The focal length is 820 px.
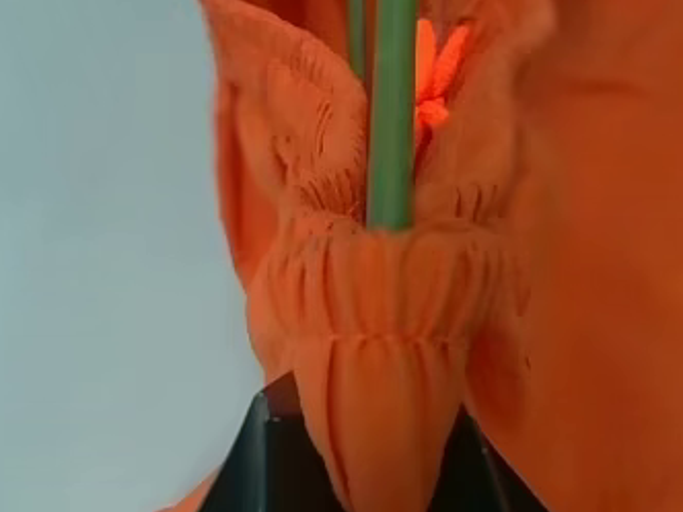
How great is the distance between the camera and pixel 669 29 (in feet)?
0.841

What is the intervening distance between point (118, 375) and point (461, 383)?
0.248 metres

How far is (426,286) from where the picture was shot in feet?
0.224

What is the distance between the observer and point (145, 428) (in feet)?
0.924

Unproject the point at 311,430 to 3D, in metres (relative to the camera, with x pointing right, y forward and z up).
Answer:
(-0.003, 0.067, -0.015)

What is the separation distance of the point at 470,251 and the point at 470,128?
0.094 ft

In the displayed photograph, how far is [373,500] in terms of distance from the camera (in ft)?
0.210

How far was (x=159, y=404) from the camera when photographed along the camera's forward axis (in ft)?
0.934

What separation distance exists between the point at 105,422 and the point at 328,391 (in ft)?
0.800

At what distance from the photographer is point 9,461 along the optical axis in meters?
0.295

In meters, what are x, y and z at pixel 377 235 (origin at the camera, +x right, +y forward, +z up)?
(0.003, 0.069, 0.002)

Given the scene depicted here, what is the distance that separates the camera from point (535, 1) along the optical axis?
0.379 feet

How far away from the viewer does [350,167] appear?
86 millimetres

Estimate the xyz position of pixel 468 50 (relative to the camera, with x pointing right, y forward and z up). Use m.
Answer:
(0.017, 0.114, 0.027)

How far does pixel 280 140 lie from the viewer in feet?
0.325
